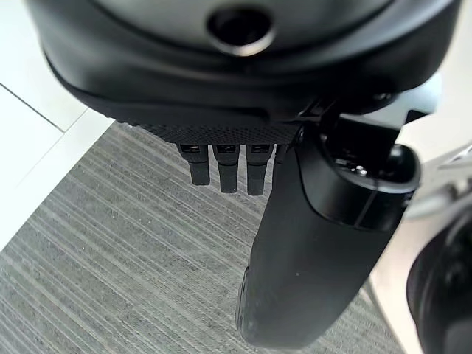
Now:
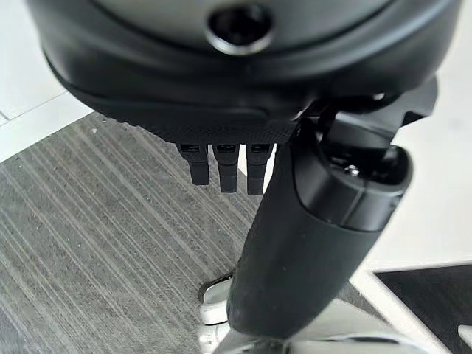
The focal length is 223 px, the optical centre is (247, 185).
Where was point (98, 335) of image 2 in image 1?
[187, 286]
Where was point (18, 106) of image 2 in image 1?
[66, 118]
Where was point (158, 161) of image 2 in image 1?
hidden
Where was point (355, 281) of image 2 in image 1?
hidden
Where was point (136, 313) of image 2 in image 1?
[212, 263]
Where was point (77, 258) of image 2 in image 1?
[151, 231]
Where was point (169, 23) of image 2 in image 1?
on the gripper
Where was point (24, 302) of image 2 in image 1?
[121, 274]
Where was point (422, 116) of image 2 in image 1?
on the gripper
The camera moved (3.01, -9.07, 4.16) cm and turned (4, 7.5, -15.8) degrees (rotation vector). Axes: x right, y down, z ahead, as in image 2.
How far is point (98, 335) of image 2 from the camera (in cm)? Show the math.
Match in image 1: (187, 286)
Lens distortion: small
Corrected for the turn = (187, 286) rotated by (-4, -7.5, 15.8) degrees = (122, 285)
Shift in y = 285 − 335 = -50 px
Pixels from centre = 285 − 185 = 100 px
Depth = (focal length × move down − pixels from centre × move ahead) ÷ shift = (223 × (-9.07) − 100 × 4.16) ÷ (-50) = (-2022.61 − 416) ÷ (-50) = -2438.61 ÷ (-50) = 48.8 cm
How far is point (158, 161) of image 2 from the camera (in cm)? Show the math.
Match in image 1: hidden, so can't triangulate
Depth by eye ≈ 63.5 cm
